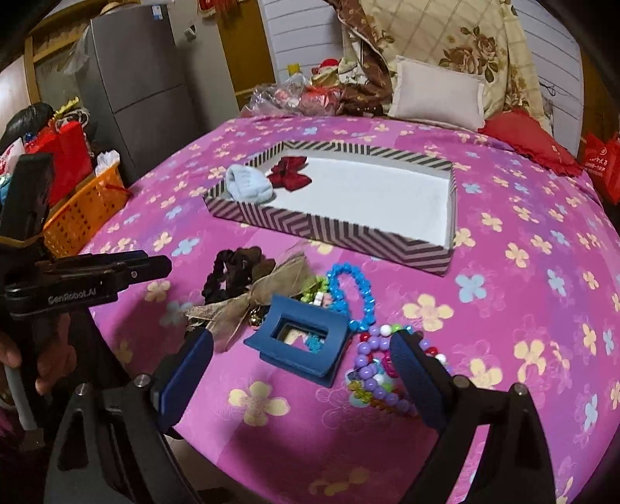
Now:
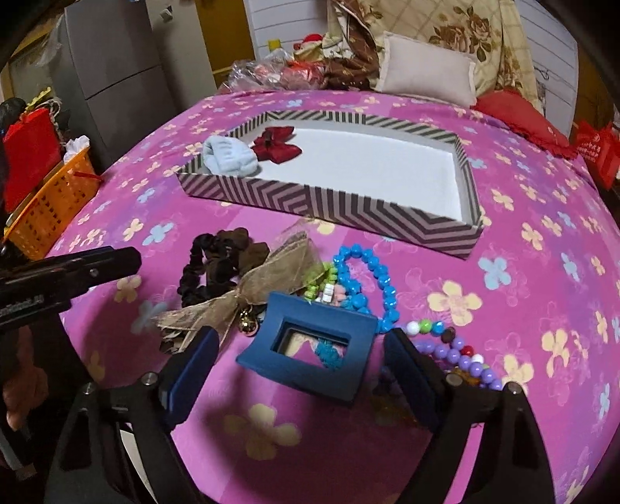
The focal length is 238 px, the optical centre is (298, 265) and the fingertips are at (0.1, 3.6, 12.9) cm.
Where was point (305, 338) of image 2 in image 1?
[299, 333]
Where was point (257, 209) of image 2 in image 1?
[270, 231]
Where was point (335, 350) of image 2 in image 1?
[320, 342]
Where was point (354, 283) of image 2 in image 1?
[339, 293]
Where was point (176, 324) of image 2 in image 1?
[201, 315]
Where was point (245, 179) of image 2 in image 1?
[261, 206]
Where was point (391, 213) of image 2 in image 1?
[375, 237]
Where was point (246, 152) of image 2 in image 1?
[263, 181]
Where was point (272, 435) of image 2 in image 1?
[266, 406]
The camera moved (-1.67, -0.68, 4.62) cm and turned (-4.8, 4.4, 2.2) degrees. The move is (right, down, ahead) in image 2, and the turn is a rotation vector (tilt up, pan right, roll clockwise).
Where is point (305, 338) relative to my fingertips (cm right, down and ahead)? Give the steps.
In image 1: (299, 333)
Lens distortion: small
Without the rotation = (299, 333) rotated by (4.8, -4.4, -2.2) degrees = (283, 312)
Parallax in y = 312 - 338 = -26 px
Pixels from centre = 312 - 265 = 47 px
Depth = (focal length · move down - pixels from centre · move ahead) / parallax = (238 · (-0.68) - 47 · 4.62) / (-26) = (-161.84 - 217.14) / (-26) = -378.98 / (-26) = 14.6 cm
Right of the camera = (x - centre x) · depth / focal length = (305 - 298) · 14.6 / 238 = 0.4 cm
Down from the camera = (y - centre y) · depth / focal length = (338 - 265) · 14.6 / 238 = 4.5 cm
From the fingertips = (right, down, depth) - fingertips = (0.4, 4.5, 14.6) - (0.1, 3.6, 12.9) = (0.3, 0.9, 1.7) cm
Between the fingers? maybe
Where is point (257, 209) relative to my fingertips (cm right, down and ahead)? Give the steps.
In image 1: (270, 231)
Lens distortion: small
Without the rotation = (270, 231) rotated by (4.8, -4.4, -2.2) degrees = (249, 211)
Parallax in x = 249 - 257 = -8 px, too small to triangulate
Estimated depth ≈ 24.0 cm
Right of the camera ≈ -4.3 cm
Down from the camera ≈ -5.8 cm
From the fingertips = (right, down, depth) - fingertips = (-4.3, -5.8, 24.0) - (0.1, 3.6, 12.9) = (-4.4, -9.4, 11.1) cm
Between the fingers? no
